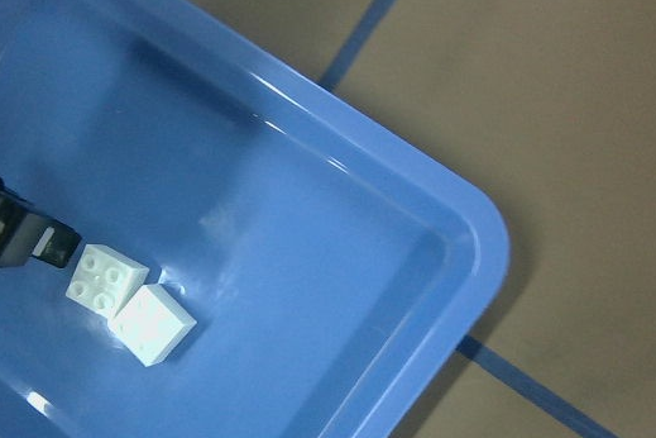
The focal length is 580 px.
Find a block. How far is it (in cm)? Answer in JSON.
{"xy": [151, 324], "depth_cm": 31.1}
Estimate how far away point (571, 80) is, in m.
0.279
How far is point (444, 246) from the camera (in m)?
0.291
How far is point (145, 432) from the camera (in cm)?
33.7
